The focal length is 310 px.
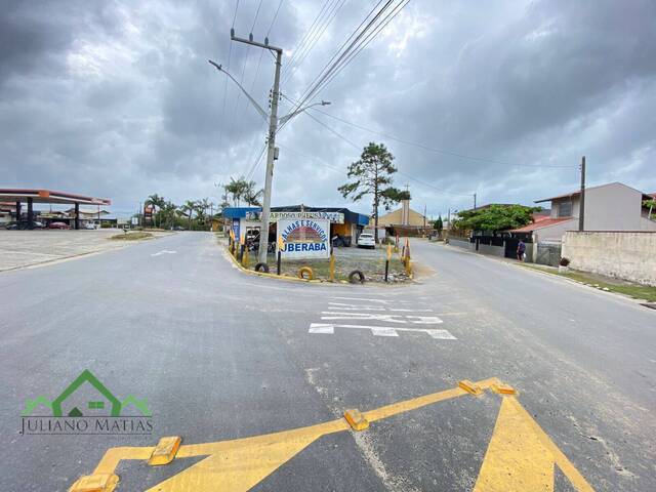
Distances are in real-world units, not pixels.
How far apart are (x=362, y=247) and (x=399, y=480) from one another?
30.2m

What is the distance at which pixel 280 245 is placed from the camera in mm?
13836

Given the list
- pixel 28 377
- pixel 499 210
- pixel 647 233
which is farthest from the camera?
pixel 499 210

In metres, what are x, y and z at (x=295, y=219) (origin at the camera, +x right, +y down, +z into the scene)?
(-1.56, -1.26, 14.81)

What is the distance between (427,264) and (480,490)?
1769 cm

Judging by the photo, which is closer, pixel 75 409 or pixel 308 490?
pixel 308 490

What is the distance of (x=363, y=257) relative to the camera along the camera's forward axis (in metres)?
21.7

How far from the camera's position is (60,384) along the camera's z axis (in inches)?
131

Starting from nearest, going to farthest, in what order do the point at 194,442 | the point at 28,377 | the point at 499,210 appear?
the point at 194,442 → the point at 28,377 → the point at 499,210

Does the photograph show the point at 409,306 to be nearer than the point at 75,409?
No

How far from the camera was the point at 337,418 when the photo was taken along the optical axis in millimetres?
2904

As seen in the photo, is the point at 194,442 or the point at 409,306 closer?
the point at 194,442

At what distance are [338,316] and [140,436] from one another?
429cm

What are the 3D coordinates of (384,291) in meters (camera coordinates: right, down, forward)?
(1.91, 1.53, 10.27)

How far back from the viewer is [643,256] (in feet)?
48.2

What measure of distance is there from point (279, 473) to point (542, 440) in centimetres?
232

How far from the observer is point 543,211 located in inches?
1877

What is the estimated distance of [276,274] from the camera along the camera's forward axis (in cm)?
1235

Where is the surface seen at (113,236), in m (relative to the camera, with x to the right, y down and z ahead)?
(-24.51, -1.11, 34.97)

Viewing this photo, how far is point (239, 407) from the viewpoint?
9.99ft

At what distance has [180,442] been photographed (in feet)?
8.22

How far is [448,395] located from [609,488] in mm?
1393

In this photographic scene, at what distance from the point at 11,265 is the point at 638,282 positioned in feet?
91.2
